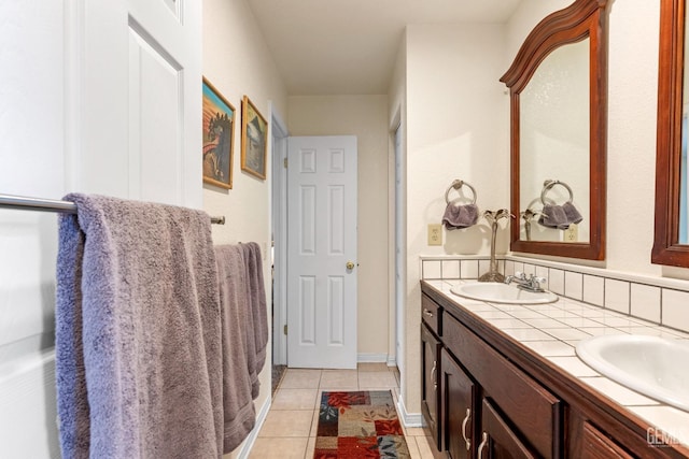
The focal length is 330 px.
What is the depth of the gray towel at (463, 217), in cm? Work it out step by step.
Opposite edges: (443, 215), (479, 215)
Physical span ~ 21.5 cm
Span in the image = 479 - 443 = 36 px
Distance from the camera = focal length * physical span / span in the image = 330 * 21.5 / 36 = 197.1 cm
